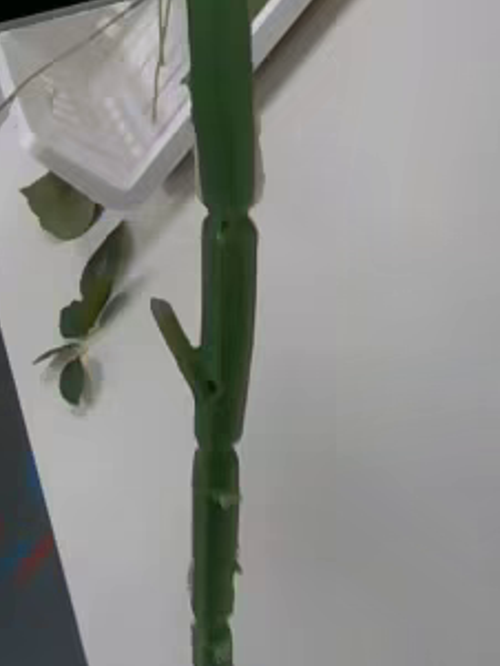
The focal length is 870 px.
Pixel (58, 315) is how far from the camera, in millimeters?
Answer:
about 742 millimeters
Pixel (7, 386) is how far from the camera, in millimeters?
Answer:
about 2399 millimeters
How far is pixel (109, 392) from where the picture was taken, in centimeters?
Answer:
about 64.5 centimeters
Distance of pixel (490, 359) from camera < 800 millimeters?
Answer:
yes
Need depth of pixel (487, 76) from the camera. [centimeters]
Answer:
about 49.7 centimeters
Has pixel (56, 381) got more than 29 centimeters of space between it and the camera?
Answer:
yes
